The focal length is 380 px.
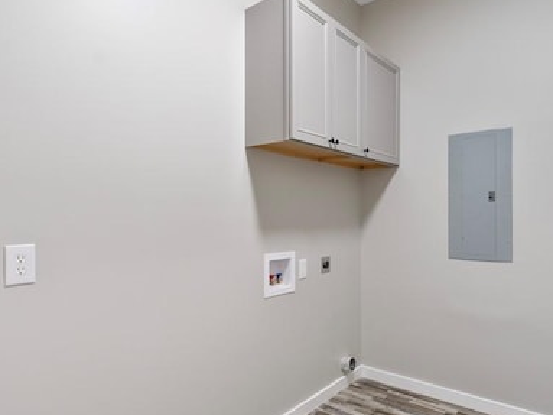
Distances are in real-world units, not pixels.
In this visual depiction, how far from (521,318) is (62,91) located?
2.68m

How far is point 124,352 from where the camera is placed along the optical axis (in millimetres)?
1491

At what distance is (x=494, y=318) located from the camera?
242cm

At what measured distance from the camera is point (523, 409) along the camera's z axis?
231cm

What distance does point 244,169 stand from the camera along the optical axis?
6.62ft

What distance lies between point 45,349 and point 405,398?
231 centimetres

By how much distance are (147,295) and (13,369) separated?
0.51 meters

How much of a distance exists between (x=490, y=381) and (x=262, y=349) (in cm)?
152

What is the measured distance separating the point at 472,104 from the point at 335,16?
112cm

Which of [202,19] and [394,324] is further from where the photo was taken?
[394,324]

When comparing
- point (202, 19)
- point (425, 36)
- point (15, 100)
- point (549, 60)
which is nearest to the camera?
point (15, 100)

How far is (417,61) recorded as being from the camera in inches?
109

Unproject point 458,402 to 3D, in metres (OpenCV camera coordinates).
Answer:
(1.22, 1.31, 2.53)

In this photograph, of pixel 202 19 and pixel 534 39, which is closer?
pixel 202 19

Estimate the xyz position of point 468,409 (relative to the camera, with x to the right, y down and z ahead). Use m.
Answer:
(1.25, 1.33, 2.47)

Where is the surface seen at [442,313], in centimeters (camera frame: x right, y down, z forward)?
(114, 73, 262)

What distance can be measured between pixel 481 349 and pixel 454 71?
1.83 metres

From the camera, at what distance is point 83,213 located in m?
1.37

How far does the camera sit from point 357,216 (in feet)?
9.81

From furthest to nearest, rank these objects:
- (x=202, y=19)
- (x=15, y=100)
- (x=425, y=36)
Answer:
1. (x=425, y=36)
2. (x=202, y=19)
3. (x=15, y=100)

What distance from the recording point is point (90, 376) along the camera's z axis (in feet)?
4.54

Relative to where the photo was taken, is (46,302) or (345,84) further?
(345,84)

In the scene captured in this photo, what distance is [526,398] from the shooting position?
2.30 m
